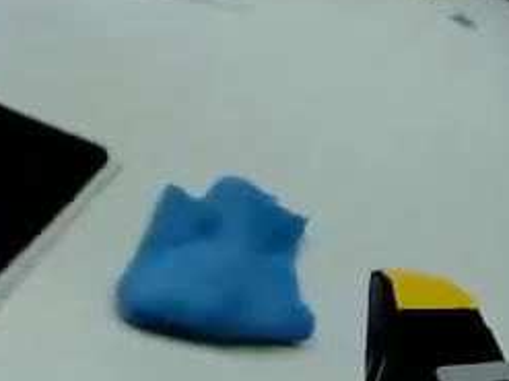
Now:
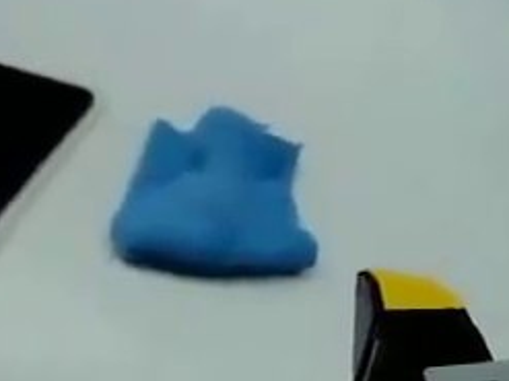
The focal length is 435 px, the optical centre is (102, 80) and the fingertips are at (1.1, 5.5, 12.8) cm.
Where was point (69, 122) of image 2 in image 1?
[82, 179]
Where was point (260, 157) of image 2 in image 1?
[267, 229]
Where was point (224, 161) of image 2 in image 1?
[232, 231]
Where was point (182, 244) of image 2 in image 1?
[186, 310]
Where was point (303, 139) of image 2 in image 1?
[309, 211]
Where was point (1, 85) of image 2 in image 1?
[17, 134]
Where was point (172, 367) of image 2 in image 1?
out of view
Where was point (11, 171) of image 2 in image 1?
[22, 223]
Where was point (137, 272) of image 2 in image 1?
[140, 336]
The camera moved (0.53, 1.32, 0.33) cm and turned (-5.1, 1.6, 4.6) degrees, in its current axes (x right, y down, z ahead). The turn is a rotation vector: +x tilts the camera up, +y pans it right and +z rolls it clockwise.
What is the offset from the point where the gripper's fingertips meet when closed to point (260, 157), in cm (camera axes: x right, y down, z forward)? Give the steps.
Match in image 1: (267, 229)
Lens distortion: too large to triangulate
Estimated depth ≈ 22.2 cm
Right of the camera ≈ 8.6 cm
Down from the camera ≈ 4.2 cm
Offset = (right, down, depth) - fingertips = (8.6, 4.2, 22.2) - (1.1, 5.5, 12.8) = (7.5, -1.3, 9.4) cm
Would the fingertips close on that exact spot? no
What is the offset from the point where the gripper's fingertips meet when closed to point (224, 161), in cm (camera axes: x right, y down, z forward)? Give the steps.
Match in image 1: (232, 231)
Lens distortion: too large to triangulate
Estimated depth ≈ 21.9 cm
Right of the camera ≈ 6.4 cm
Down from the camera ≈ 4.3 cm
Offset = (right, down, depth) - fingertips = (6.4, 4.3, 21.9) - (1.1, 5.5, 12.8) = (5.3, -1.2, 9.1) cm
Would the fingertips close on that exact spot? no
